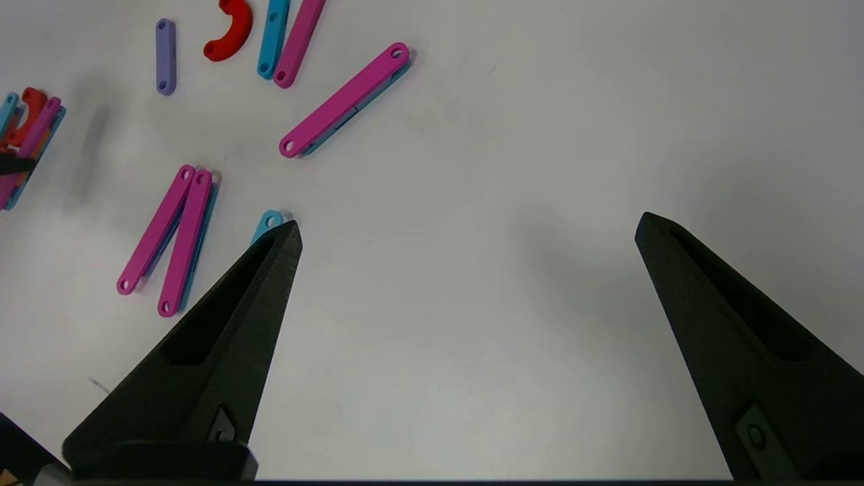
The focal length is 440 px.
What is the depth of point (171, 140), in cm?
42.0
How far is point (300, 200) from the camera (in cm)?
35.6
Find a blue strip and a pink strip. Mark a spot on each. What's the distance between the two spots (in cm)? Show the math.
Blue strip: pixel (274, 34), depth: about 39.1 cm
Pink strip: pixel (154, 237), depth: about 38.8 cm
Difference across the image: about 21.0 cm
Depth difference = 39.1 - 38.8 = 0.3 cm
Straight-line distance = sqrt(difference across the image^2 + depth difference^2) = sqrt(21.0^2 + 0.3^2) = 21.0 cm
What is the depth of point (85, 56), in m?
0.496
